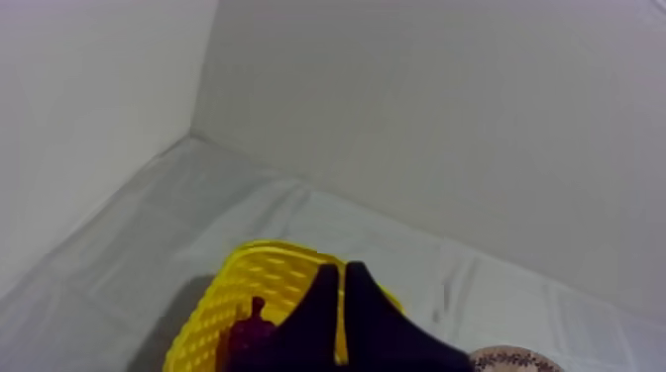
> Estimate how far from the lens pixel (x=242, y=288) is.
40.2 cm
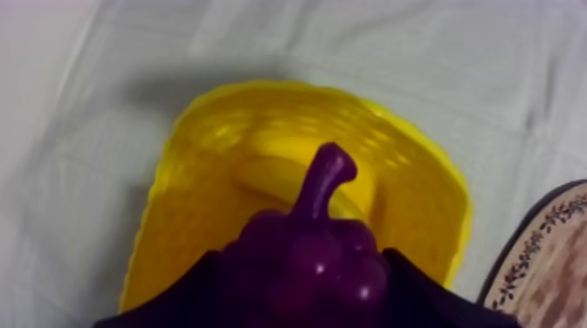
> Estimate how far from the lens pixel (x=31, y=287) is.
33.9 cm
